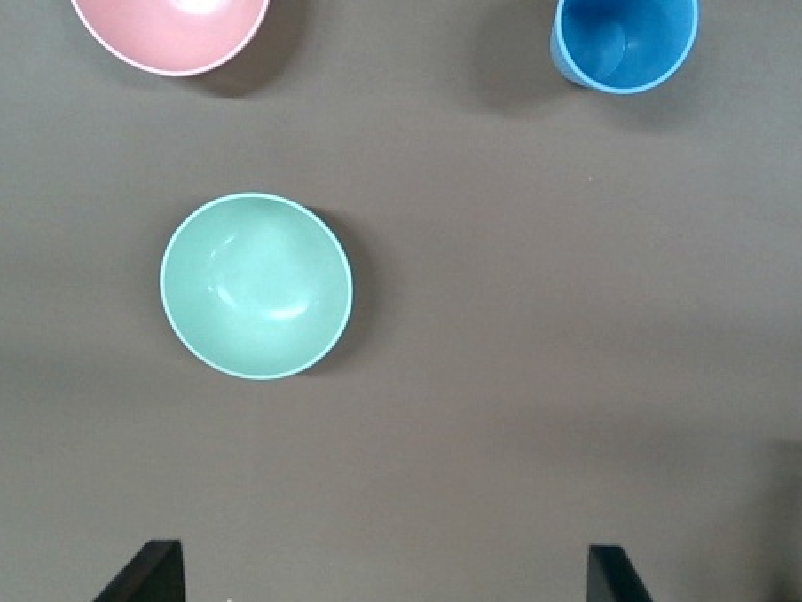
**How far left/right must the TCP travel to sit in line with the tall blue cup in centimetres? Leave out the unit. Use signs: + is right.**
+14.9

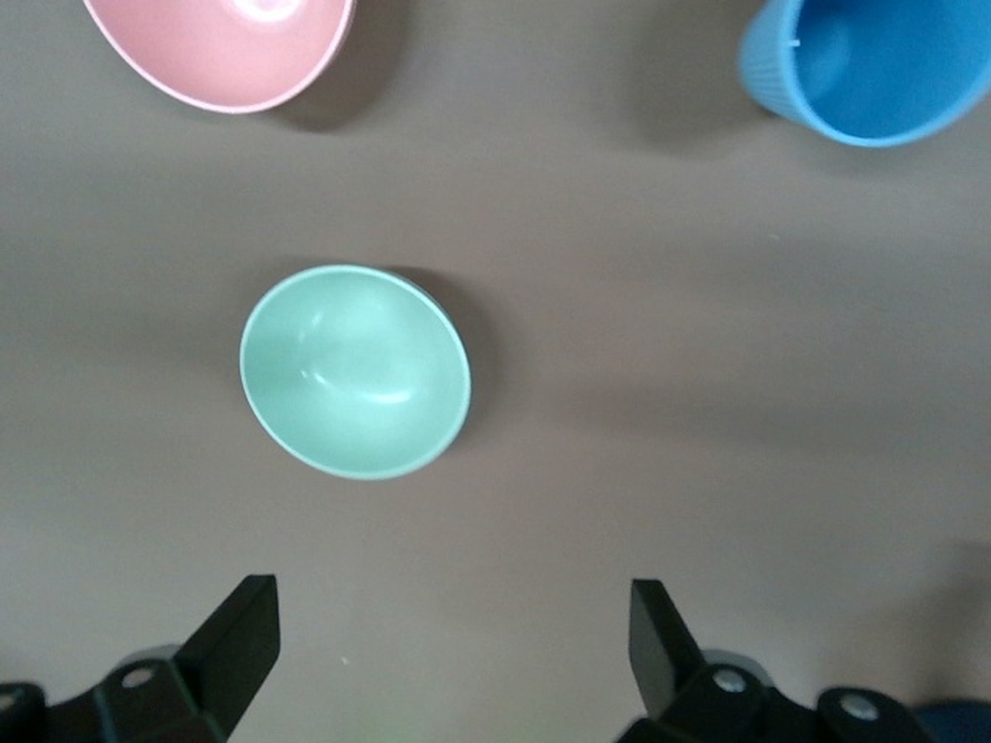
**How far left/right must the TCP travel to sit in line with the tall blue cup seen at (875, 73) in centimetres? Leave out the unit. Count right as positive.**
+19.6

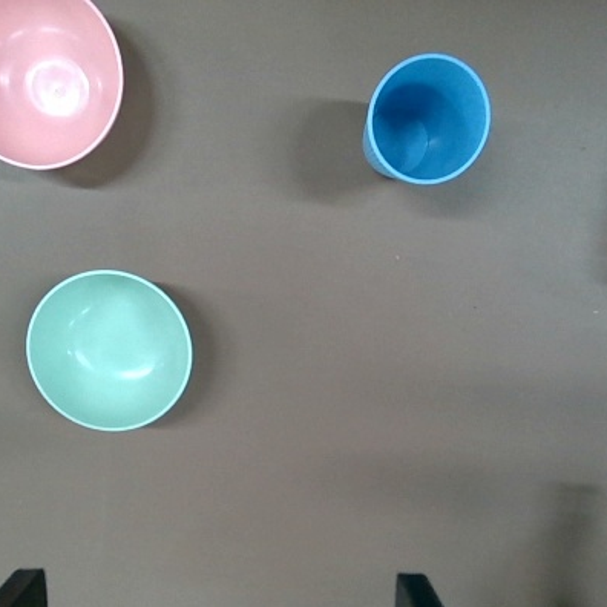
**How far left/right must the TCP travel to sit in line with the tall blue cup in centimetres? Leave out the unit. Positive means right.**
+14.9

